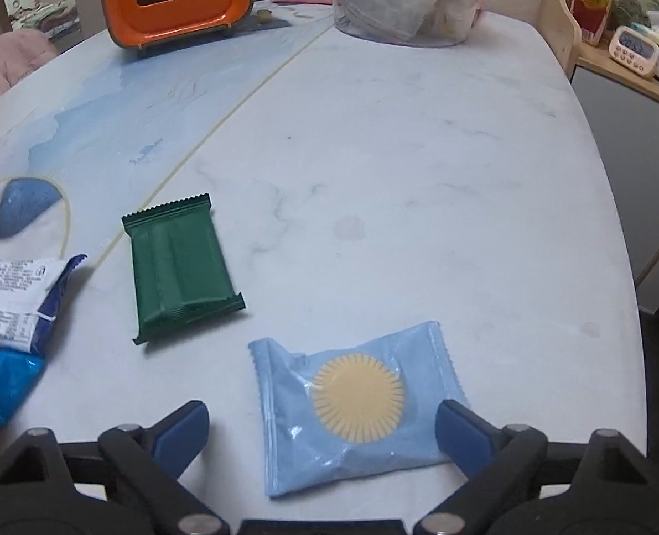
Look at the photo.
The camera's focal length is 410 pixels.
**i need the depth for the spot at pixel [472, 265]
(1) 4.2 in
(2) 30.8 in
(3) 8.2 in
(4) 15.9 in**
3

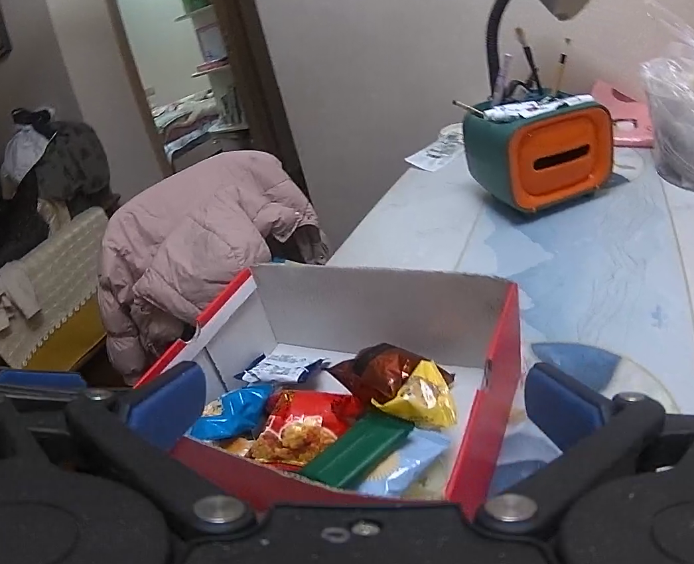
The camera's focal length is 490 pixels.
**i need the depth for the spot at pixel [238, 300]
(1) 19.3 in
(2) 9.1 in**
1

